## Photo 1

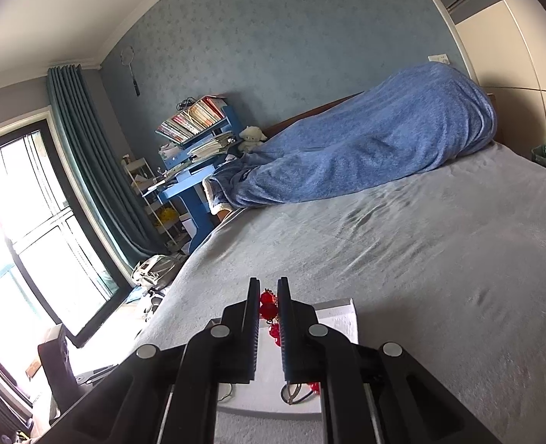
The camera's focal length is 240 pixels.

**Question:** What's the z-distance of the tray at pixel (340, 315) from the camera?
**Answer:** 0.358 m

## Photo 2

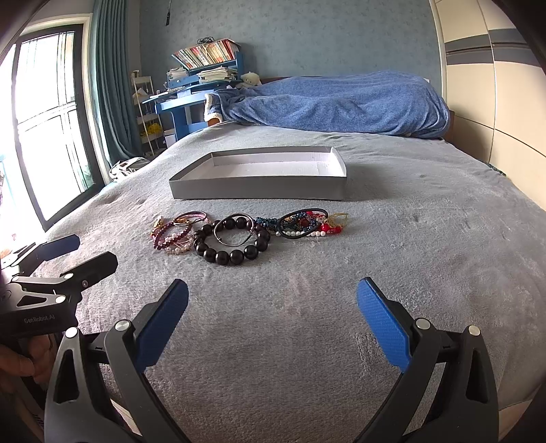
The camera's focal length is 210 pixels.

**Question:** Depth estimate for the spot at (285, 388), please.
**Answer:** 0.098 m

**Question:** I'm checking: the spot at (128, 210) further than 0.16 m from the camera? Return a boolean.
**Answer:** True

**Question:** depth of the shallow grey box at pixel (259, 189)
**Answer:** 0.306 m

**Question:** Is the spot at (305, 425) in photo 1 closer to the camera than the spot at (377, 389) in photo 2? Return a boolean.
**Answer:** False

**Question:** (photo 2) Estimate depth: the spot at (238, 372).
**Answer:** 0.108 m

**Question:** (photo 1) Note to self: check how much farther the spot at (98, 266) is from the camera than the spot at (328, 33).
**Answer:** 0.447 m

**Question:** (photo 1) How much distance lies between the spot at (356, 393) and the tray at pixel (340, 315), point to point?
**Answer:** 0.343 m

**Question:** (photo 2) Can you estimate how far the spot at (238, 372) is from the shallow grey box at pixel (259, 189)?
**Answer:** 0.246 m

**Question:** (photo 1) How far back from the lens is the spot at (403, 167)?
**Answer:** 0.770 m

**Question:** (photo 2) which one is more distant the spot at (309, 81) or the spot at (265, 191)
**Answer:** The spot at (309, 81)

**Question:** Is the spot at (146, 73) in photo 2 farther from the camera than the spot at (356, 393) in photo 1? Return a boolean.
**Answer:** True

